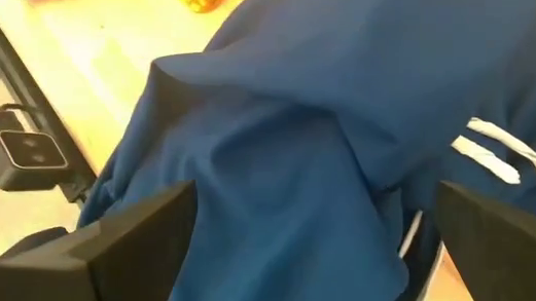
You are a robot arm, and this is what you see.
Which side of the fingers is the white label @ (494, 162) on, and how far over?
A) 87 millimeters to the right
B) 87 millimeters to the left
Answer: A
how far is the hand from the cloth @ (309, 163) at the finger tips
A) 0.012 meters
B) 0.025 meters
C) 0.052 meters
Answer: B
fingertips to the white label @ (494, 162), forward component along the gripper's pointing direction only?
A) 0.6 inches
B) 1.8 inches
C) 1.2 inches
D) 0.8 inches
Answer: B
